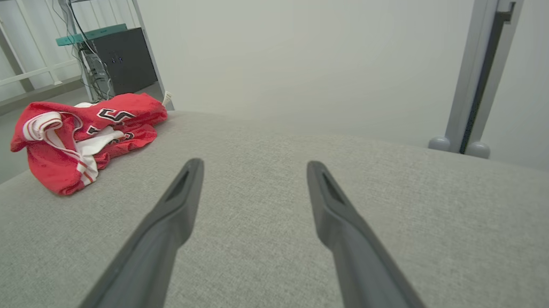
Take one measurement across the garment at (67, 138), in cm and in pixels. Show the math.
Actual size: about 18.7 cm
Edges: (29, 165), (133, 94)
Apparent size = sqrt((133 - 29)^2 + (165 - 94)^2) = 126 px
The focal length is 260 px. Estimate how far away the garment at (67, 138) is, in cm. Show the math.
Depth = focal length * actual size / apparent size = 260 * 18.7 / 126 = 38.6 cm
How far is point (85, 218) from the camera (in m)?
0.282
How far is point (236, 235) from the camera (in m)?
0.228
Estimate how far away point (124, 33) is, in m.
1.863
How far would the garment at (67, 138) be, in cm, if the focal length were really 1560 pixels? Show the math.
Depth = focal length * actual size / apparent size = 1560 * 18.7 / 126 = 231.5 cm
